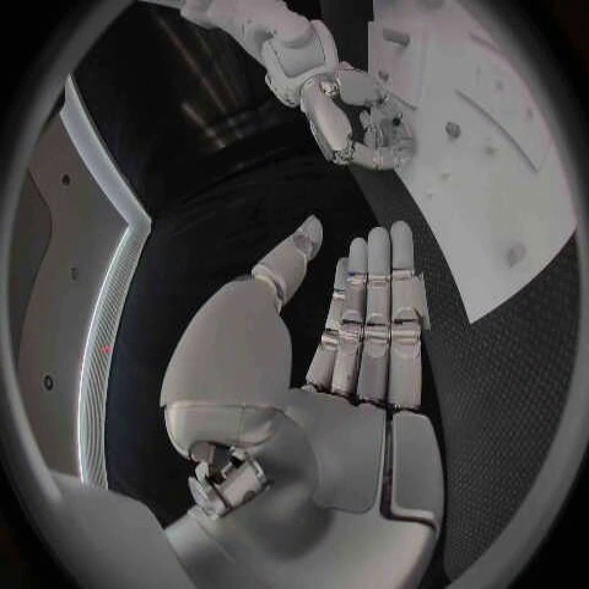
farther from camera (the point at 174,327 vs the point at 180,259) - the point at 180,259
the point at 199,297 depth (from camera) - 87.0 cm
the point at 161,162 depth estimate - 95.1 cm
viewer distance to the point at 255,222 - 100.7 cm
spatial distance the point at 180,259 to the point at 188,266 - 13.5 cm
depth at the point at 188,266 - 99.6 cm
